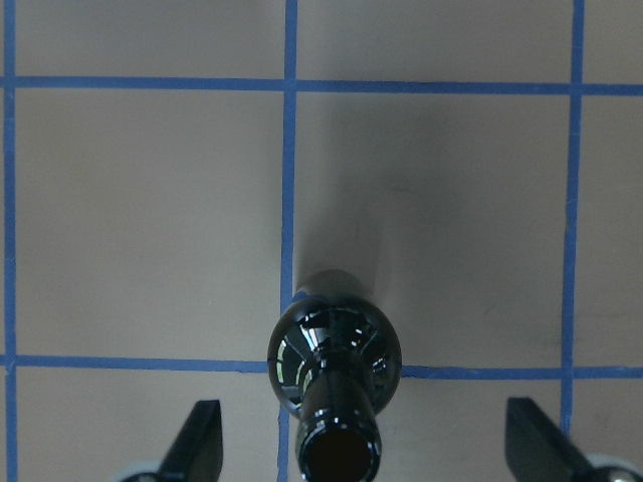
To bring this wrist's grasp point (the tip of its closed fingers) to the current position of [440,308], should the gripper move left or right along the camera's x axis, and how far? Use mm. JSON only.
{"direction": "right", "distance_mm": 86}

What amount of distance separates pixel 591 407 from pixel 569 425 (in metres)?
0.025

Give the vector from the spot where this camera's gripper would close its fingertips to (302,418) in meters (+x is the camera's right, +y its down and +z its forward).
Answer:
(-0.020, 0.005, 0.004)

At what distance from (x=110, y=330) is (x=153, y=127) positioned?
0.178 metres

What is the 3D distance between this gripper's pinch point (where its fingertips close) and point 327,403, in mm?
13

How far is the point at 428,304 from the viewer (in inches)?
15.59

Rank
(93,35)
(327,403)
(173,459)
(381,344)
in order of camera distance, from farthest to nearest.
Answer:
(93,35), (381,344), (327,403), (173,459)

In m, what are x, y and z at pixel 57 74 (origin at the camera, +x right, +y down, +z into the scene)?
(-0.226, -0.139, 0.390)

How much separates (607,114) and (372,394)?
0.330 meters

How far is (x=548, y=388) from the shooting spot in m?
0.398

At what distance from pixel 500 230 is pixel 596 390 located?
161mm

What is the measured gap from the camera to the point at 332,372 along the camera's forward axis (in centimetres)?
19.9

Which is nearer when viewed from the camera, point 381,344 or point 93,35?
point 381,344

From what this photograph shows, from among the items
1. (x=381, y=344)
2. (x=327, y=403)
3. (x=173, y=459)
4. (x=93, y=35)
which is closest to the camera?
(x=173, y=459)

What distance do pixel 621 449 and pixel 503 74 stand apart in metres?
0.338

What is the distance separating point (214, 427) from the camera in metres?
0.137

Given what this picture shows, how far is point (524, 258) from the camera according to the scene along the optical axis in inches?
15.52

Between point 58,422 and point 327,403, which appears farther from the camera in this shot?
point 58,422

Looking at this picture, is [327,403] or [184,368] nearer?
[327,403]

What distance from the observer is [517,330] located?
0.397 m

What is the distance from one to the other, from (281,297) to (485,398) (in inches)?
7.68

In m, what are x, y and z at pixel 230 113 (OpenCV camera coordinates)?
(-0.080, -0.106, 0.391)

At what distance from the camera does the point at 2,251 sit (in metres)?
0.396

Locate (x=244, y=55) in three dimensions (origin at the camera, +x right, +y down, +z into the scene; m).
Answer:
(-0.068, -0.155, 0.389)

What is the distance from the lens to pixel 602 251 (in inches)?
15.50

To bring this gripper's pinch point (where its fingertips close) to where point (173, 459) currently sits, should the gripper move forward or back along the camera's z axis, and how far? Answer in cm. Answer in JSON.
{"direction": "back", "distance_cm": 4.8}

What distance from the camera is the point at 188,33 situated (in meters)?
0.388
